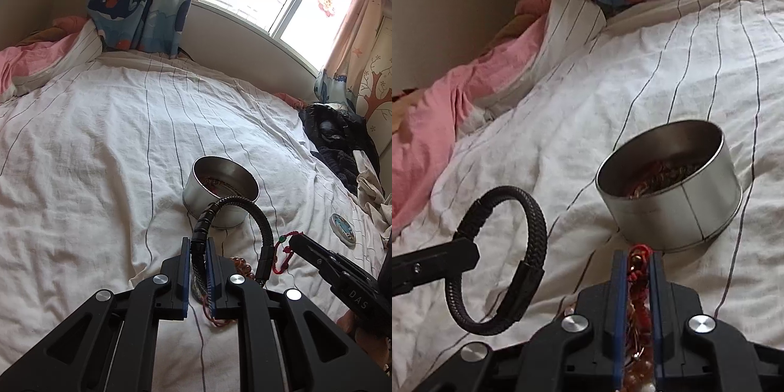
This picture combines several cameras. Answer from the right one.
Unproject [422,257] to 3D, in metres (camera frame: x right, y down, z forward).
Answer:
(-0.088, 0.032, 0.153)

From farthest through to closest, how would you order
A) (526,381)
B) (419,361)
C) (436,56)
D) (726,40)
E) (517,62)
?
(436,56), (517,62), (726,40), (419,361), (526,381)

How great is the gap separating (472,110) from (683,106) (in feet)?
1.505

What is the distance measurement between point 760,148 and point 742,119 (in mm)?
61

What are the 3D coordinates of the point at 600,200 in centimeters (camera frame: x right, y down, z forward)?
(1.1, 0.4, 28.5)

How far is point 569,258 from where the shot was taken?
250 mm

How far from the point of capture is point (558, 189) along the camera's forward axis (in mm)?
320

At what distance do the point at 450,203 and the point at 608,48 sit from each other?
53.7cm

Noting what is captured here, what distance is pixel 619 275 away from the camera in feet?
0.338

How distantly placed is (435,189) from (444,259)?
36.2cm

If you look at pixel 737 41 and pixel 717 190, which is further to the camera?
pixel 737 41

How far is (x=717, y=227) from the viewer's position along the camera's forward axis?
0.200 metres

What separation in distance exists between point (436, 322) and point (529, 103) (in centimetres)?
50.2

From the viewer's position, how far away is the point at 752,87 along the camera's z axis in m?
0.314

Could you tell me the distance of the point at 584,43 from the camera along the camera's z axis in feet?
2.668

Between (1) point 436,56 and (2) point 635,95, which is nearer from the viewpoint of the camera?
(2) point 635,95

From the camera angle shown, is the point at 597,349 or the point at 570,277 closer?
the point at 597,349

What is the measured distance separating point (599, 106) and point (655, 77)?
107 mm

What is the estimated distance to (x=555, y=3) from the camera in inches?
30.44

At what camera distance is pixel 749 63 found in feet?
1.256

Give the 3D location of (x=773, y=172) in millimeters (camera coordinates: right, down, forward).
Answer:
(135, -17, 210)

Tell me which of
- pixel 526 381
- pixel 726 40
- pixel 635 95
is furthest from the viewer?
pixel 726 40

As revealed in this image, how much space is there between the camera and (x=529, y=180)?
0.355m
